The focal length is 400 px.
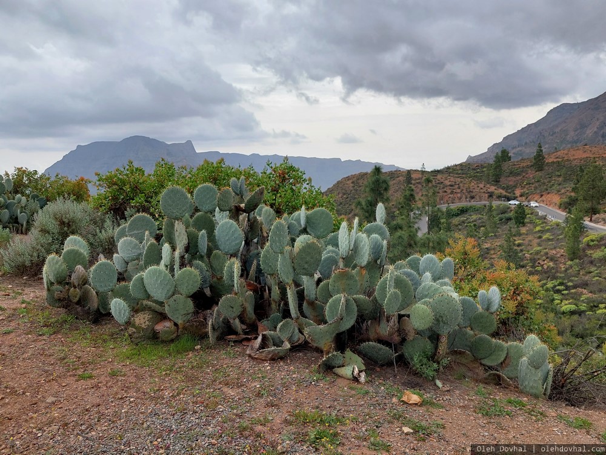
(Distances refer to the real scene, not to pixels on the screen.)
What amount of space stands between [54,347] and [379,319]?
132 inches

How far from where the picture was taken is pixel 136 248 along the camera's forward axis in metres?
5.04

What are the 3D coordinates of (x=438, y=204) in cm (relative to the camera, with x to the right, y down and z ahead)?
(1713, -287, 5119)

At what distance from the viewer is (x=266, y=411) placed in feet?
10.4

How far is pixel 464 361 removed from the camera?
4270 millimetres

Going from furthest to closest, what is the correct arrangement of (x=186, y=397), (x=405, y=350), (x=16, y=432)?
1. (x=405, y=350)
2. (x=186, y=397)
3. (x=16, y=432)

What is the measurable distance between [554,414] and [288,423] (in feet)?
7.69

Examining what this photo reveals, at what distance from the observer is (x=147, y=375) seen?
3711mm

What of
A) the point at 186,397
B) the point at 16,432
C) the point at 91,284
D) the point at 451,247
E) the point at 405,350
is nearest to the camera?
the point at 16,432

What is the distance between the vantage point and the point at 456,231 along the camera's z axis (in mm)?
35719

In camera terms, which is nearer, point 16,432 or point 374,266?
point 16,432

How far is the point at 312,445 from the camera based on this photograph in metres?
2.74

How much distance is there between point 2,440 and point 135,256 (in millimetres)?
2572

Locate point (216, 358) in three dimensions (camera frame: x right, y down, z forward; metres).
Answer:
(-0.87, 1.32, 4.09)

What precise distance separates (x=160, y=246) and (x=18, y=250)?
3.39m

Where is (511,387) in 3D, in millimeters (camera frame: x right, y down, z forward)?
(2087, 1596, 4047)

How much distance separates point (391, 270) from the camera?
12.5ft

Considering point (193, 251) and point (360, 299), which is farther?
point (193, 251)

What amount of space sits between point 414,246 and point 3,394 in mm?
14442

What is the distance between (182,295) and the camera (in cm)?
425

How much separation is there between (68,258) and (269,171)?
13.6ft

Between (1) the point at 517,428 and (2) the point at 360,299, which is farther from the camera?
(2) the point at 360,299

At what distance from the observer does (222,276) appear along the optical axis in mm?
4758
